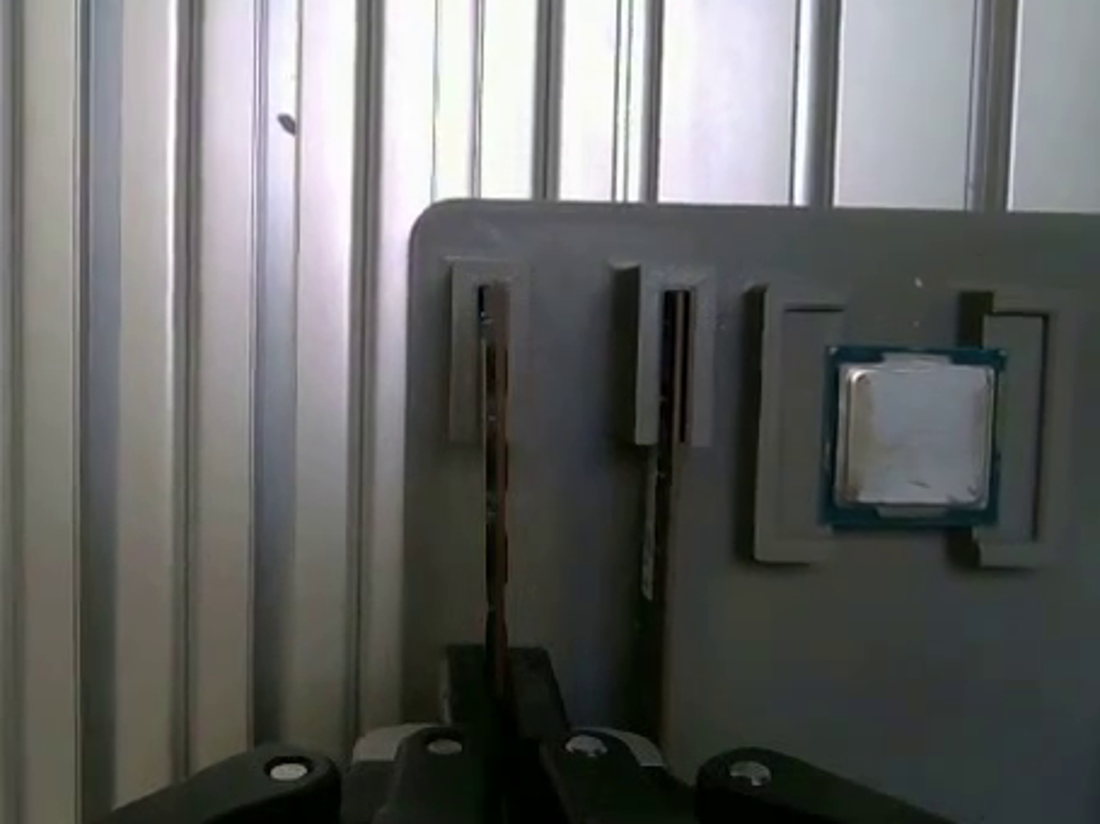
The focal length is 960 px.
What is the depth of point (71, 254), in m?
0.212
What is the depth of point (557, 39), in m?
0.209
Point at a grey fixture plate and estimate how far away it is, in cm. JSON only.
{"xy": [951, 677], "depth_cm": 21.0}
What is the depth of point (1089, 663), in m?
0.209
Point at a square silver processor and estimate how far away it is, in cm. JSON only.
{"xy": [915, 412], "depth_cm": 19.5}
